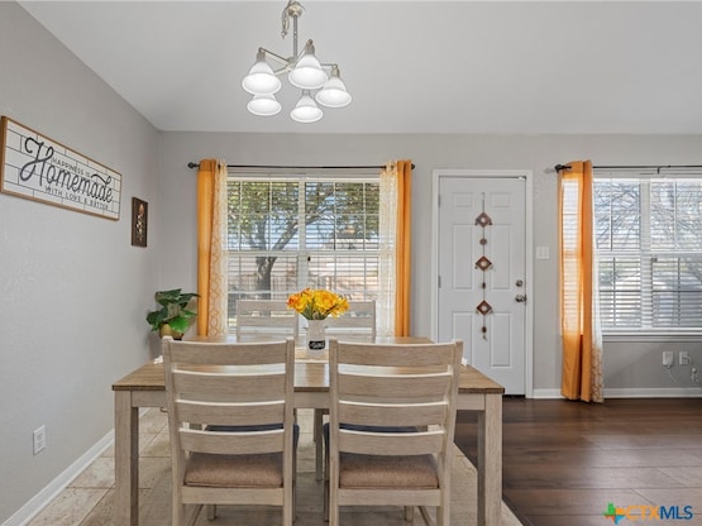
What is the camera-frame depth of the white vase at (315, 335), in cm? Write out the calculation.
Opposite edges: (315, 319), (316, 351)
Physical size parallel to the image plane ≈ 16.3 cm
Size in the image = sqrt((316 - 315)^2 + (351 - 319)^2) = 32 px
Focal length ≈ 400 px
Distance = focal length * physical size / size in the image = 400 * 16.3 / 32 = 203.8 cm
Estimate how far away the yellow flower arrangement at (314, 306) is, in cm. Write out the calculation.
Opposite edges: (286, 303), (349, 303)
Physical size parallel to the image plane ≈ 31.1 cm
Size in the image = 349 - 286 = 63 px
Distance = focal length * physical size / size in the image = 400 * 31.1 / 63 = 197.5 cm
